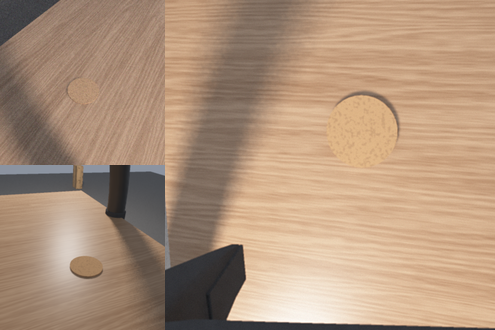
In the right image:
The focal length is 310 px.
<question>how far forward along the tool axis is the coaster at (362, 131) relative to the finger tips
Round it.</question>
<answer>27 cm</answer>
